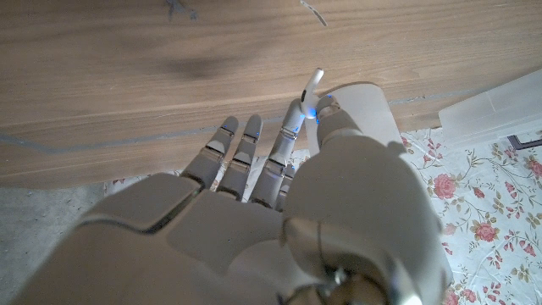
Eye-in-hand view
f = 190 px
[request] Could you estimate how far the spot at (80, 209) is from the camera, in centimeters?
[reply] 58 centimeters
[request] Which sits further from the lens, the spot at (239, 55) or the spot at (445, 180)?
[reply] The spot at (445, 180)
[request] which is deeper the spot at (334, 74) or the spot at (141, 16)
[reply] The spot at (334, 74)
